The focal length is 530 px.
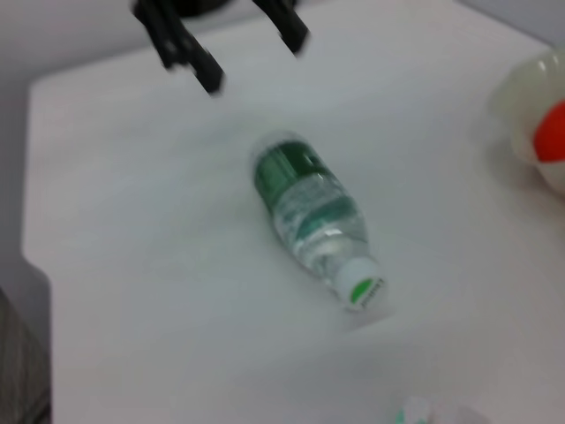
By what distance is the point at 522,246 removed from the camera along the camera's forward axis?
0.392 metres

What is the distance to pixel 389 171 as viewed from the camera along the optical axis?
48.4 cm

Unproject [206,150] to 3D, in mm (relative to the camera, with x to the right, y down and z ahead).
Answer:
(-86, -65, 556)

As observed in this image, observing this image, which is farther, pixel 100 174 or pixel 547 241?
pixel 100 174

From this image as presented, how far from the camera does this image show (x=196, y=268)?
42.1 cm

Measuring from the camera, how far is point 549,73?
18.79 inches

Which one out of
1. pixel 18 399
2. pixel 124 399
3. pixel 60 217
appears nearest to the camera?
pixel 124 399

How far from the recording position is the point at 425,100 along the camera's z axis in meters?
0.572

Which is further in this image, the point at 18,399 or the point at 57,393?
the point at 18,399

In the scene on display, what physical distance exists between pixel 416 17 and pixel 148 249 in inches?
20.25

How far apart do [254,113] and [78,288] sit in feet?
0.918

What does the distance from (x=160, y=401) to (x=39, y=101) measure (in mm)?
517

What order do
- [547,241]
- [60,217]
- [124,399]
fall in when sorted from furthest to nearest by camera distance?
[60,217], [547,241], [124,399]

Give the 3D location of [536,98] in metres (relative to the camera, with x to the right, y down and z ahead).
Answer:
(0.216, -0.100, 0.471)

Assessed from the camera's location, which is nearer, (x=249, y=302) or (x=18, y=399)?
(x=249, y=302)

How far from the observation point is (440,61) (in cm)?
63.6

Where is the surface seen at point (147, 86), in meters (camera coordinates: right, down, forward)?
(-0.182, -0.164, 0.694)

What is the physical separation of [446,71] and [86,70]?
1.605 ft

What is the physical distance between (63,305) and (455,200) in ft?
1.052

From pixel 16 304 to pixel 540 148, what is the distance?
91.4 centimetres

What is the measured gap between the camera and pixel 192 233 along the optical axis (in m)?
0.456

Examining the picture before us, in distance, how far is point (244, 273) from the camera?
40.9 cm

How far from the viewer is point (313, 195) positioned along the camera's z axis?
379 millimetres
